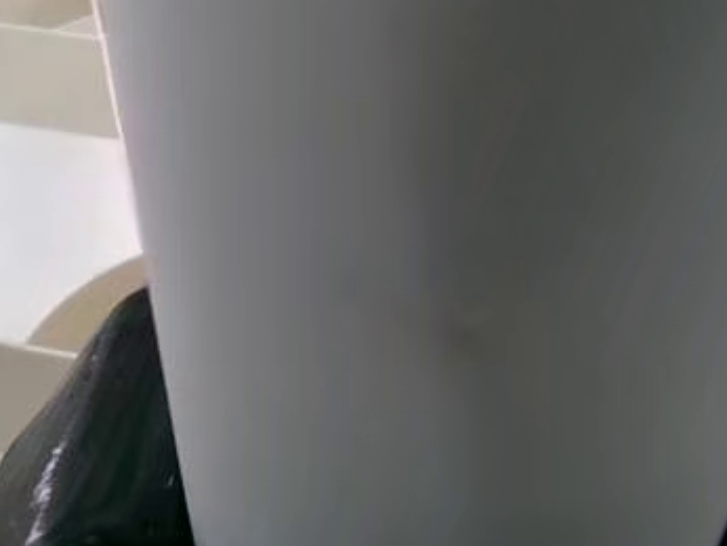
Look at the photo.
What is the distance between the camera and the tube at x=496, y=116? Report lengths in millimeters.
48 mm
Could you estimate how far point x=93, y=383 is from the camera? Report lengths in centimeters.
6.5 cm
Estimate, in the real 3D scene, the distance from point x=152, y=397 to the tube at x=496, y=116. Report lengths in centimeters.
3.4 cm
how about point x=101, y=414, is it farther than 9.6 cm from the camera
No
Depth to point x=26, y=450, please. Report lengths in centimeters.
6.3 cm
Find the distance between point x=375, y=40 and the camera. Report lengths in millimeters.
46 mm
